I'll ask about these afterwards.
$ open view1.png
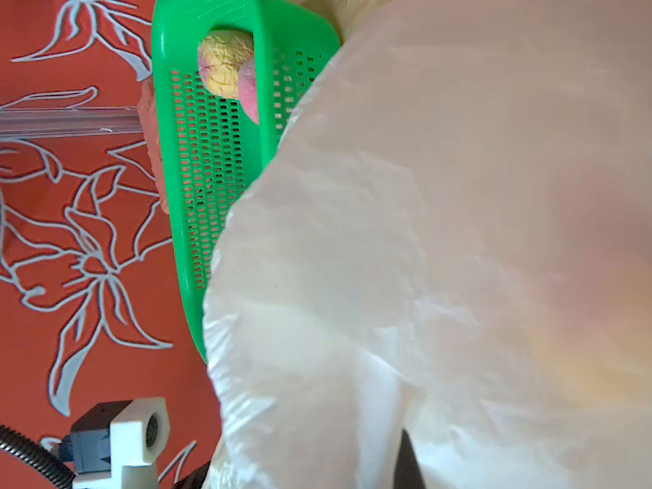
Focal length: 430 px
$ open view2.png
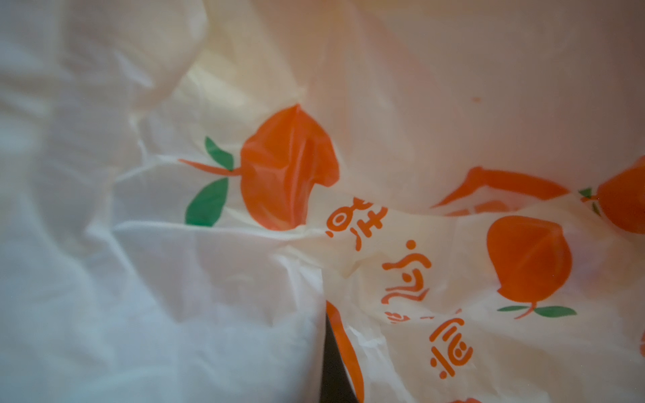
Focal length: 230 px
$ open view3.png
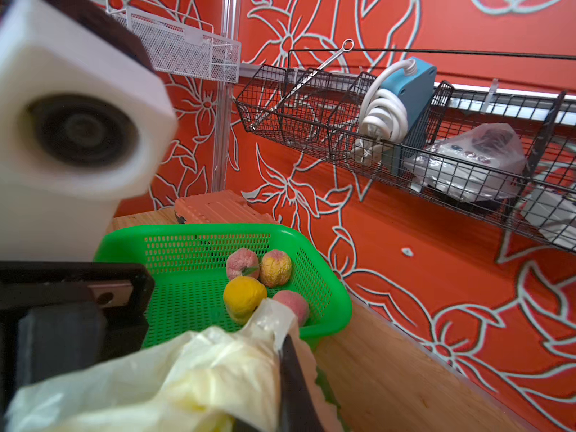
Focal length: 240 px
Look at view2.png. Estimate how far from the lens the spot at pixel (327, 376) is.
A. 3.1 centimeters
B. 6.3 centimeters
B. 6.3 centimeters
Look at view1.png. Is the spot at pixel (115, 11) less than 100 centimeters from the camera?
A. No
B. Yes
B. Yes
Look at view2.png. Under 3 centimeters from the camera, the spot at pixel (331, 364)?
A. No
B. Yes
A. No
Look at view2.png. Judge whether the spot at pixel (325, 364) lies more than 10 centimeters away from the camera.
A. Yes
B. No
B. No
